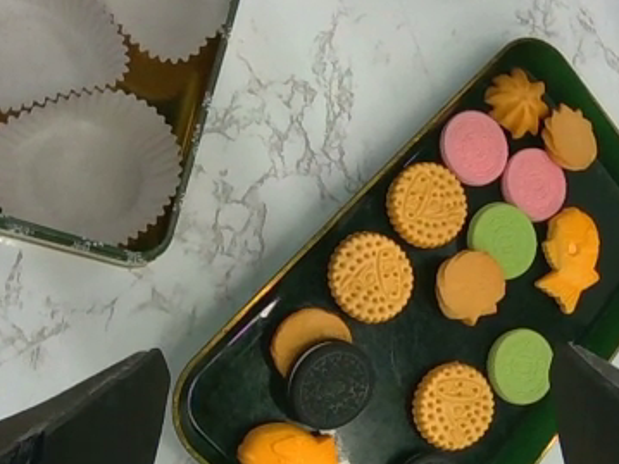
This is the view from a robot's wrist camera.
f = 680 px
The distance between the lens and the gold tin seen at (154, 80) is 32 cm.
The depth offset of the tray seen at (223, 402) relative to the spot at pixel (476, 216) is -5 cm.
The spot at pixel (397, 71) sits 40 cm from the camera.
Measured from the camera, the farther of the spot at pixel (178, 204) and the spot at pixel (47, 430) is the spot at pixel (178, 204).
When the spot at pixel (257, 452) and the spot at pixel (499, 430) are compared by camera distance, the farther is the spot at pixel (499, 430).
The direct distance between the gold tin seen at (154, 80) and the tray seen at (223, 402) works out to 16 cm.
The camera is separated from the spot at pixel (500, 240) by 39 cm.
